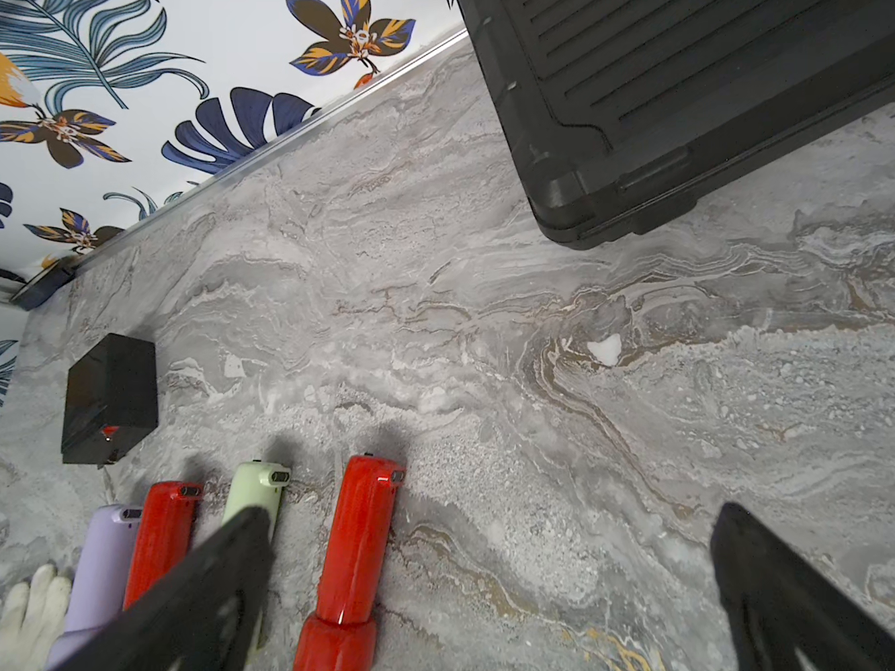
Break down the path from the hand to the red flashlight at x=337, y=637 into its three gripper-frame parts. left by 3.7 in / down by 8.2 in / forward by 3.4 in
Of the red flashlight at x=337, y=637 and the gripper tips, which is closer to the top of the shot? the gripper tips
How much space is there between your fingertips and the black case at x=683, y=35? 9.9 in
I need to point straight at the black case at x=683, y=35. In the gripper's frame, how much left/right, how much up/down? right by 3.9 in / up by 3.4 in
